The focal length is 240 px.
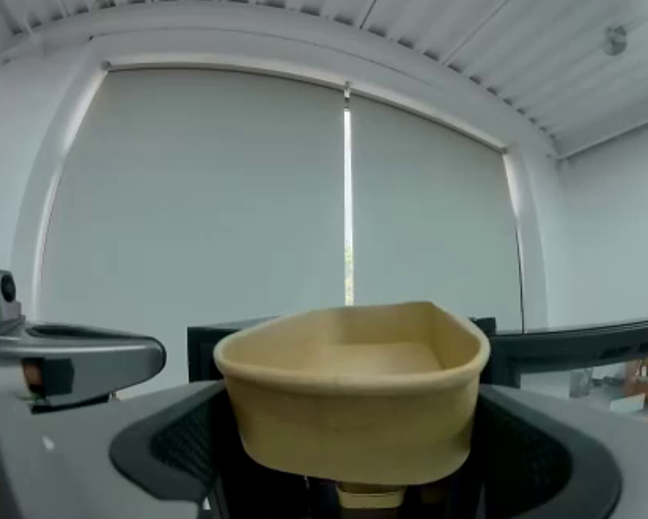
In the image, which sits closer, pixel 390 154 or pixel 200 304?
pixel 200 304

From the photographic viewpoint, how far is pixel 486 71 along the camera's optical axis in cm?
141.8

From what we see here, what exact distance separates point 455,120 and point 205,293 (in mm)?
2238

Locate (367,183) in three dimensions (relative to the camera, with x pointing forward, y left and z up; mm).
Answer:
(1440, -266, 482)

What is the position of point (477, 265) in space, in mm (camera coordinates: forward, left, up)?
(1596, -1167, -31)

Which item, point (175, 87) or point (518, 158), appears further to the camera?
point (518, 158)

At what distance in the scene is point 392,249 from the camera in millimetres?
1411

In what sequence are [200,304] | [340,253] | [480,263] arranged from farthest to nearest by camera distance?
[480,263] → [340,253] → [200,304]

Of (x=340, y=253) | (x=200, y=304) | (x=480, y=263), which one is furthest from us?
(x=480, y=263)

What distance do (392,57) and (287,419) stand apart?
2.042 meters

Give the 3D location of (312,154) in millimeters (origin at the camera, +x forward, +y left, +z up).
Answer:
(1374, 77, 629)

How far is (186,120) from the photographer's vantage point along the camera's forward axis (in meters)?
1.207

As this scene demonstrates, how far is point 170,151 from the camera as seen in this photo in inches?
45.76

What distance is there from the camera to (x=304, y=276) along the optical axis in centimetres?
125.4

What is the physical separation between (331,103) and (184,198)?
1117 millimetres

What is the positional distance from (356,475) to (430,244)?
1.610m

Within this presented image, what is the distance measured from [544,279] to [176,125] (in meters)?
2.935

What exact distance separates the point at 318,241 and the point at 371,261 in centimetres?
33.6

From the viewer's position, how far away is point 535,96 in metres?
1.474

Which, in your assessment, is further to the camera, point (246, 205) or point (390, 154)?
point (390, 154)

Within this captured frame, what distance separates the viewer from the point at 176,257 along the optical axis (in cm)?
110.2

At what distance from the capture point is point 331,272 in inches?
50.93

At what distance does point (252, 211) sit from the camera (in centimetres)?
123.4
